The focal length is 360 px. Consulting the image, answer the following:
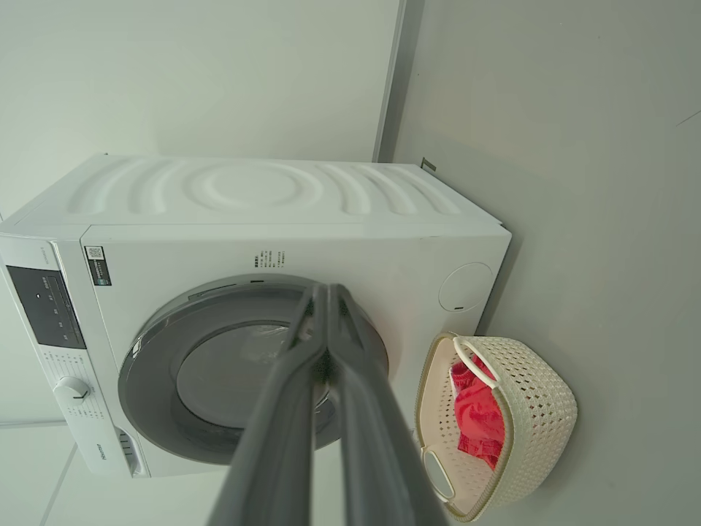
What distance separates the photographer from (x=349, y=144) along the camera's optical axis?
1.090 meters

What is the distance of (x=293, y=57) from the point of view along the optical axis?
0.941 metres

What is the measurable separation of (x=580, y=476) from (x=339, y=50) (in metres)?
1.045

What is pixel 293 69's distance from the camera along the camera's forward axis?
957 mm

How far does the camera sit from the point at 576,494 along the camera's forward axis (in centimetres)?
49.9

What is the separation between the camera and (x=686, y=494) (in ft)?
1.233

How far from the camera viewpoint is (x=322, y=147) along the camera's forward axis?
1075 mm

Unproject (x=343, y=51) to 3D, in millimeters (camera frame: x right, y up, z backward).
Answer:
(-21, 558, -978)

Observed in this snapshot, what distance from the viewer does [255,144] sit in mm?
1019

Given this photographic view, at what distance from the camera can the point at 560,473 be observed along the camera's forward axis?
526 mm

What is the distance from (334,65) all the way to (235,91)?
275mm

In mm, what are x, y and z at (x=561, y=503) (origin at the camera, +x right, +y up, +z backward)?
(314, -358, -521)

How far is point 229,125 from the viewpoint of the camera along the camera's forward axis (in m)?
0.966

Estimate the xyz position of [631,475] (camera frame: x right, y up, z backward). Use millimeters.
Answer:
(343, -258, -432)
